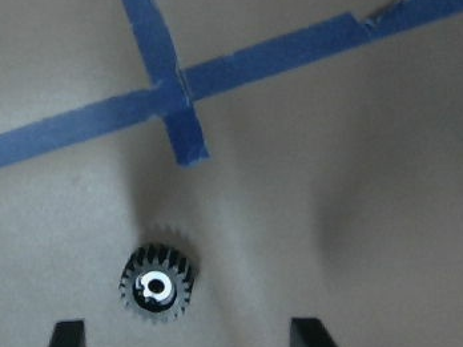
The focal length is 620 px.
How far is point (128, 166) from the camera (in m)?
0.186
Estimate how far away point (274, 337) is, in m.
0.191
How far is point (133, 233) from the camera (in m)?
0.190
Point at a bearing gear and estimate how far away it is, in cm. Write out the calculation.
Location: (157, 279)
Endpoints: (141, 315), (175, 249)
Apparent size = √((175 − 141)² + (315 − 249)²) = 74 px
True size ≈ 2.3 cm
Distance from the camera = focal length × true size / apparent size = 620 × 2.3 / 74 = 19.3 cm
